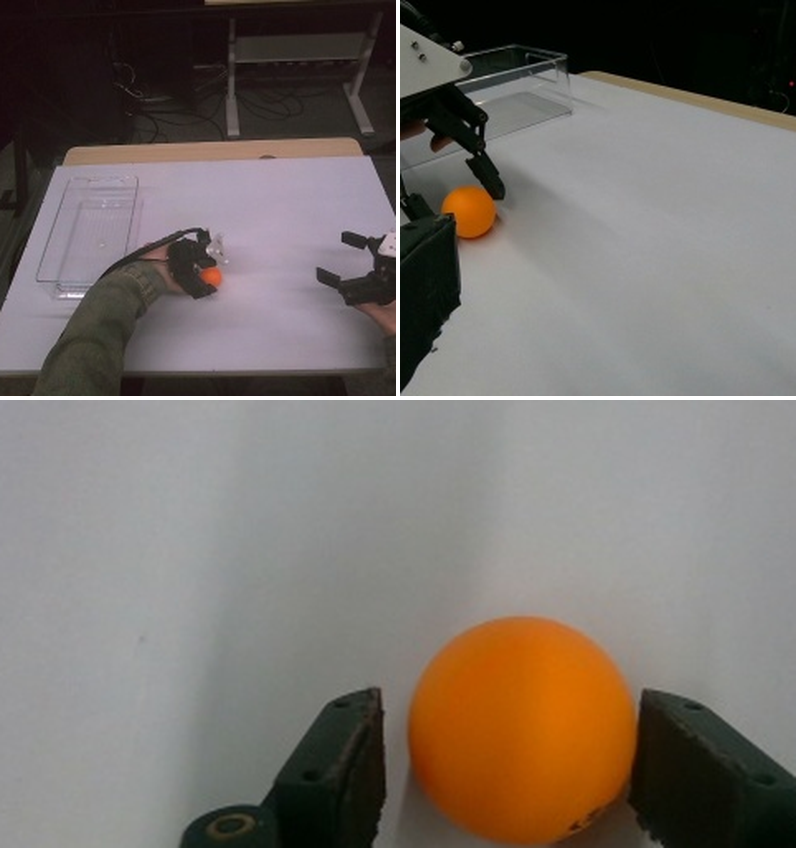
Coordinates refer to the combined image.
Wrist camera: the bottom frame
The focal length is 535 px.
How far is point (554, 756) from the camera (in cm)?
7.4
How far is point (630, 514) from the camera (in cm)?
12.1
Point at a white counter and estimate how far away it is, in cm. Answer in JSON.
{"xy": [129, 549], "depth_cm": 13.9}
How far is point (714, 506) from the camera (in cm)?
11.8
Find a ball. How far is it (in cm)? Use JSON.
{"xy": [522, 731], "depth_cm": 7.5}
